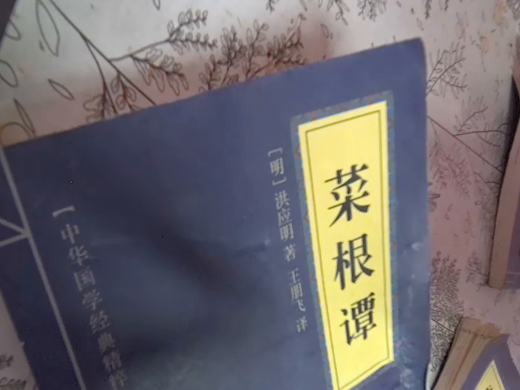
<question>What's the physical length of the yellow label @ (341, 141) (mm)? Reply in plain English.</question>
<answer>End to end, the yellow label @ (341, 141) spans about 91 millimeters.</answer>
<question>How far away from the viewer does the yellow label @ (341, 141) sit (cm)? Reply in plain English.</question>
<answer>The estimated depth of the yellow label @ (341, 141) from the camera is 12.3 centimeters.</answer>
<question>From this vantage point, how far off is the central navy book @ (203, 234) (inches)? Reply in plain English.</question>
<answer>The central navy book @ (203, 234) has a depth from the camera of 4.3 inches.</answer>
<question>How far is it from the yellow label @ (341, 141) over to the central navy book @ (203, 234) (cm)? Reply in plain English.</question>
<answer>The vector from the yellow label @ (341, 141) to the central navy book @ (203, 234) has a length of 5.1 centimeters.</answer>
